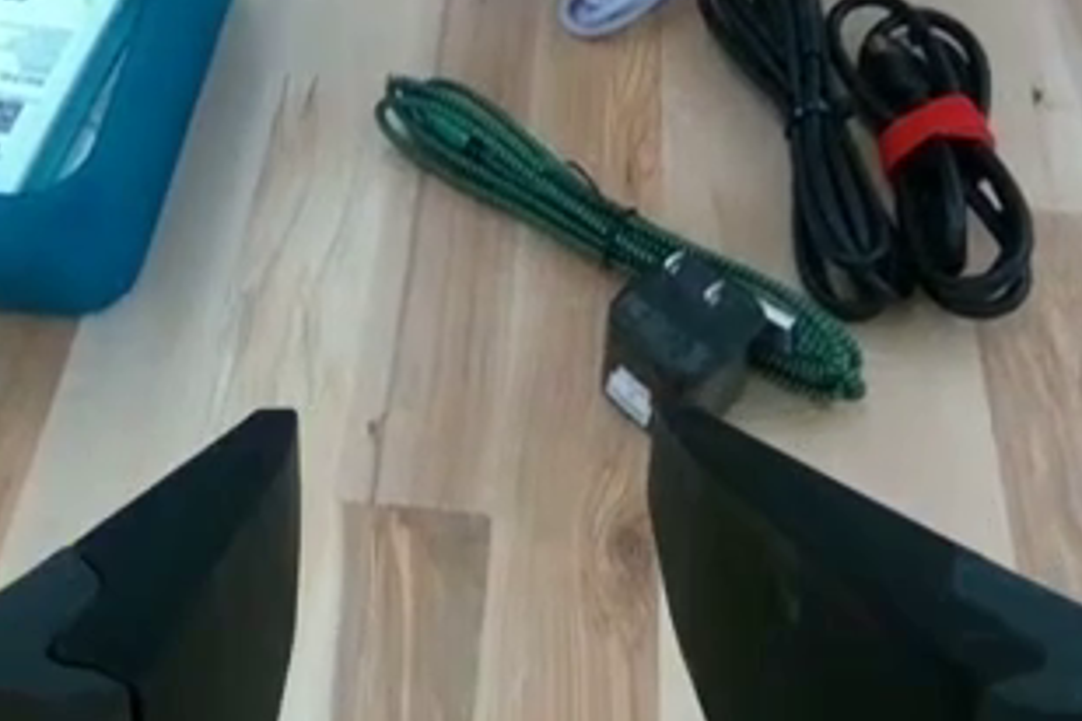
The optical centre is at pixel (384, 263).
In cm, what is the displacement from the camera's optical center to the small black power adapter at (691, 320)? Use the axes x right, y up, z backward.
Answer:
(7.8, -1.4, -28.5)
